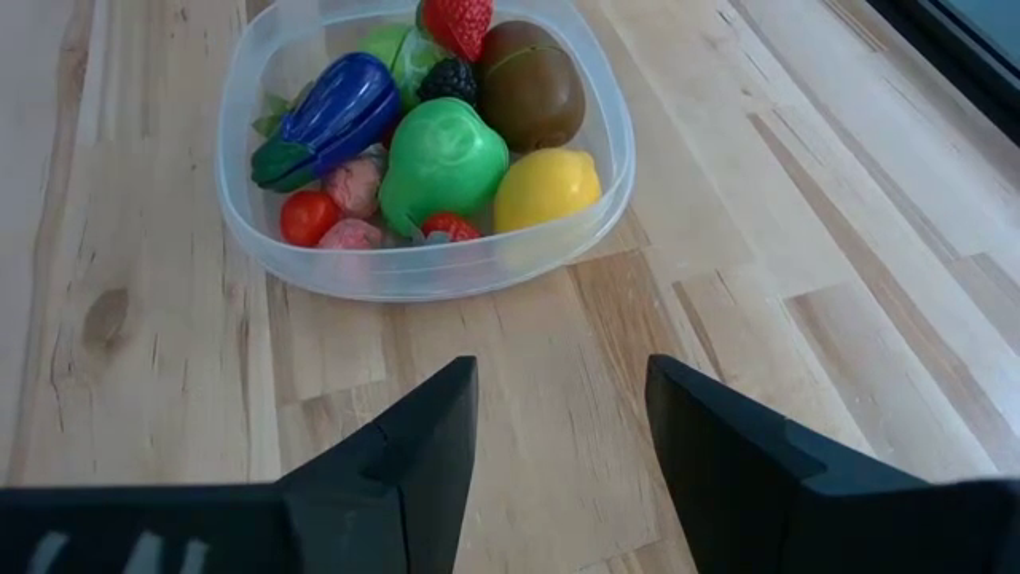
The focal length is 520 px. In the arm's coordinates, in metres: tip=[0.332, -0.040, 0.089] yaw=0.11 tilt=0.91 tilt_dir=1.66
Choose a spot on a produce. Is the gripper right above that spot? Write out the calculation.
Produce: at (529, 78)
Going straight down, the gripper lands at: (542, 478)
Error right in the image ≈ -0.005 m
Error up in the image ≈ 0.155 m
Image right, in the arm's axes = (cos(yaw), sin(yaw)) = (cos(0.11), sin(0.11)) = (0.994, 0.110)
Image up, in the arm's axes = (-sin(yaw), cos(yaw)) = (-0.110, 0.994)
Move = error right × image right + error up × image up = -0.005 × (0.994, 0.110) + 0.155 × (-0.110, 0.994) = (-0.022, 0.154) m
Goal = tip + move = (0.332, -0.040) + (-0.022, 0.154) = (0.310, 0.114) m
Distance to move = √((-0.022)² + 0.154²) = 0.156 m
Lined up (within 0.02 m)? 0.156 ≥ 0.02, so no
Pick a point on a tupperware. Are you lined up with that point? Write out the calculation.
Tupperware: at (455, 270)
Going straight down, the gripper lands at: (542, 478)
Error right in the image ≈ -0.035 m
Error up in the image ≈ 0.073 m
Image right, in the arm's axes = (cos(yaw), sin(yaw)) = (cos(0.11), sin(0.11)) = (0.994, 0.110)
Image up, in the arm's axes = (-sin(yaw), cos(yaw)) = (-0.110, 0.994)
Move = error right × image right + error up × image up = -0.035 × (0.994, 0.110) + 0.073 × (-0.110, 0.994) = (-0.043, 0.069) m
Goal = tip + move = (0.332, -0.040) + (-0.043, 0.069) = (0.289, 0.029) m
Distance to move = √((-0.043)² + 0.069²) = 0.081 m
Lined up (within 0.02 m)? 0.081 ≥ 0.02, so no
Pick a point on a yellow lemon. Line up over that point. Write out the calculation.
Yellow lemon: at (550, 185)
Going straight down, the gripper lands at: (542, 478)
Error right in the image ≈ 0.002 m
Error up in the image ≈ 0.101 m
Image right, in the arm's axes = (cos(yaw), sin(yaw)) = (cos(0.11), sin(0.11)) = (0.994, 0.110)
Image up, in the arm's axes = (-sin(yaw), cos(yaw)) = (-0.110, 0.994)
Move = error right × image right + error up × image up = 0.002 × (0.994, 0.110) + 0.101 × (-0.110, 0.994) = (-0.009, 0.101) m
Goal = tip + move = (0.332, -0.040) + (-0.009, 0.101) = (0.323, 0.061) m
Distance to move = √((-0.009)² + 0.101²) = 0.101 m
Lined up before the move (within 0.02 m)? 0.101 ≥ 0.02, so no
